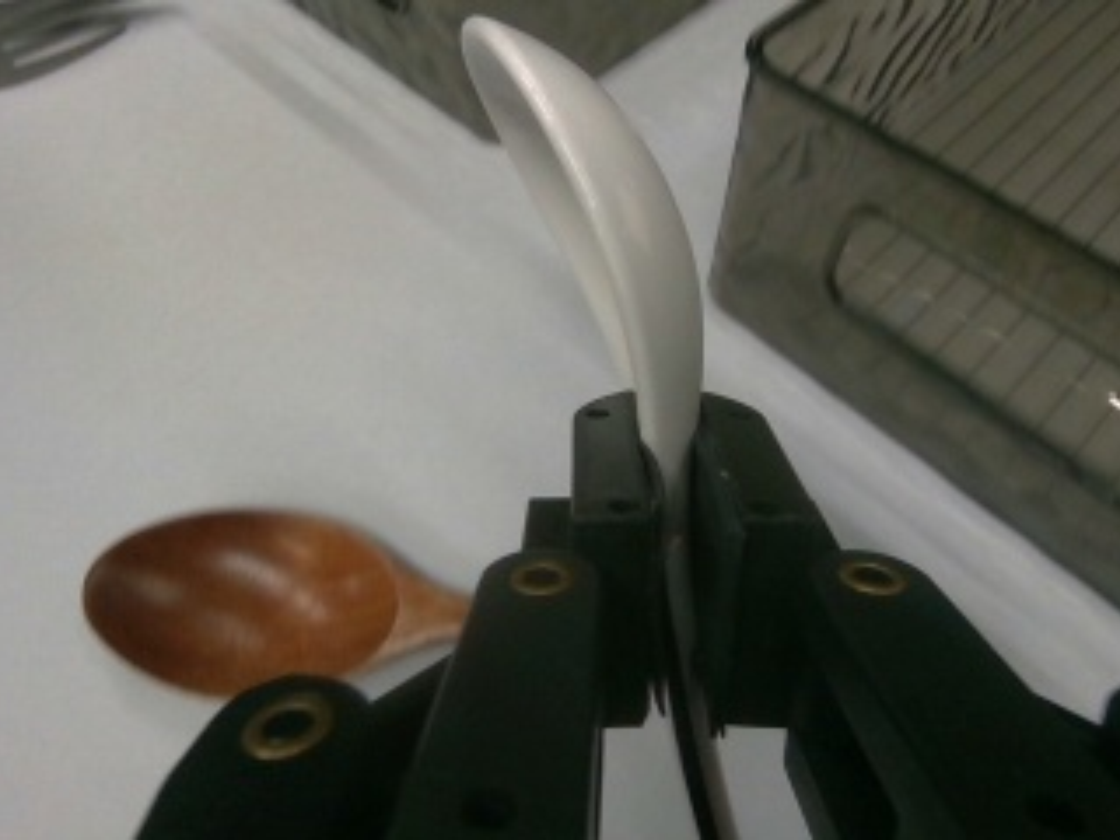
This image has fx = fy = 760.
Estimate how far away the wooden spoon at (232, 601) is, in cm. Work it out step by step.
Actual size ≈ 6.7 cm
Opposite edges: (93, 626), (417, 569)
Size in pixels = sqrt((417 - 93)^2 + (626 - 569)^2) = 329 px
Distance = focal length * actual size / size in pixels = 760 * 6.7 / 329 = 15.5 cm
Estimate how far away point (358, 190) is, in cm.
23.9
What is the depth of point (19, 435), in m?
0.20
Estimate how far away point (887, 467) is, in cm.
19.0
